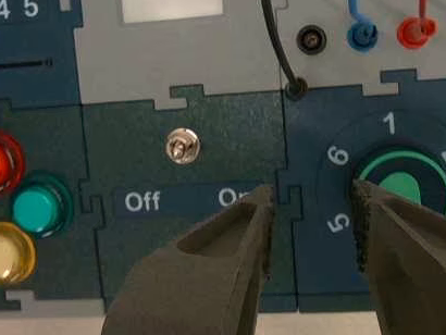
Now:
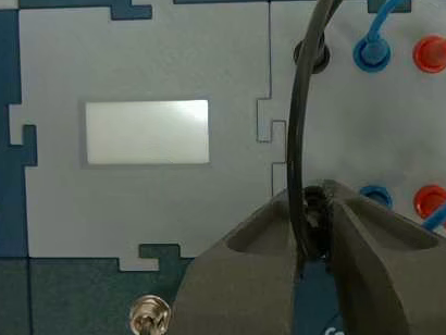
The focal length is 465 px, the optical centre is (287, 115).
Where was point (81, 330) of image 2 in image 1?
[127, 161]
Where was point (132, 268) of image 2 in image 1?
[165, 107]
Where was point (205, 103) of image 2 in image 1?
out of view
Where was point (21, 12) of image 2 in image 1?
out of view
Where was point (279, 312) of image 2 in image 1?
on the gripper
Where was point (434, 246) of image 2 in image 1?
on the gripper
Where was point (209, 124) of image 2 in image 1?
out of view
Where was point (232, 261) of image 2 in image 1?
on the gripper
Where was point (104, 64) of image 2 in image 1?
out of view
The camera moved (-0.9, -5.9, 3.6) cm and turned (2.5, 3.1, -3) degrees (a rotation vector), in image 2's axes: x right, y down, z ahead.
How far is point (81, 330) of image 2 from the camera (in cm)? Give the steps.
Match in image 1: (127, 161)
Lens distortion: small
With the camera's turn undone = (127, 161) rotated by (-2.5, -3.1, 3) degrees = (95, 173)
Parallax in y = 173 - 330 = -157 px
Pixels from centre = 173 - 115 = 58 px
Depth = (focal length × move down - pixels from centre × move ahead) / parallax = (465 × (-5.9) - 58 × 3.6) / (-157) = (-2743.5 - 208.8) / (-157) = -2952.3 / (-157) = 18.8 cm
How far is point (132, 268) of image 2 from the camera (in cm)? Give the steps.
Match in image 1: (165, 107)
Lens distortion: small
With the camera's turn undone = (165, 107) rotated by (-2.5, -3.1, 3) degrees = (138, 120)
Parallax in y = 120 - 268 = -148 px
Pixels from centre = 120 - 115 = 5 px
Depth = (focal length × move down - pixels from centre × move ahead) / parallax = (465 × (-5.9) - 5 × 3.6) / (-148) = (-2743.5 - 18) / (-148) = -2761.5 / (-148) = 18.7 cm
